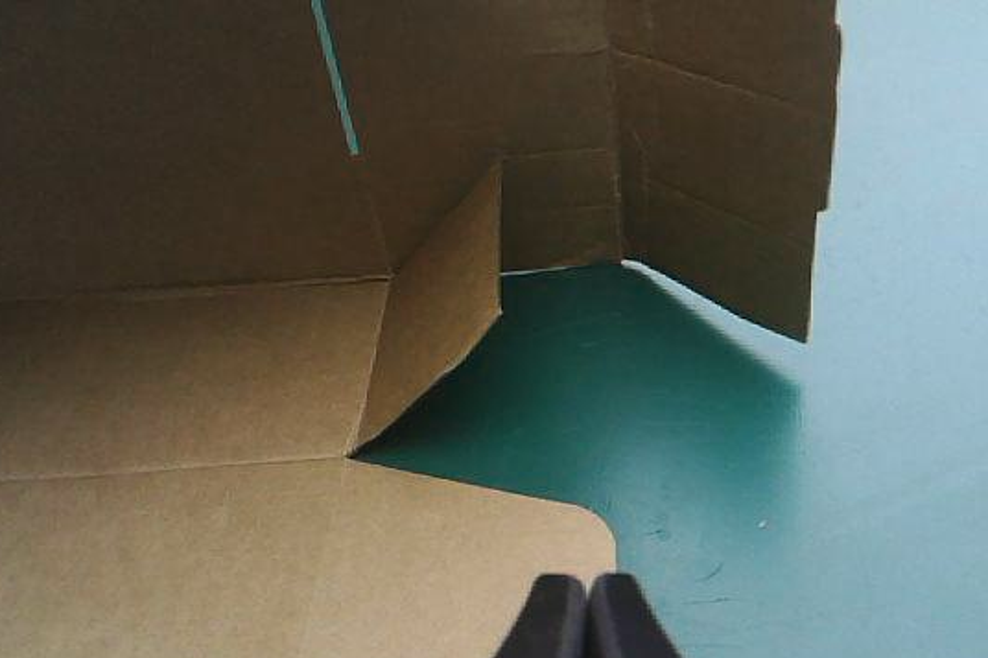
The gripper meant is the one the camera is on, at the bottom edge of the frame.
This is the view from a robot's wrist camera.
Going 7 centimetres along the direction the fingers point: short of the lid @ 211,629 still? yep
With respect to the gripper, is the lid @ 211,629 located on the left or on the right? left
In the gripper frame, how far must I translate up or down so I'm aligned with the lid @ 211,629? 9.3 centimetres down
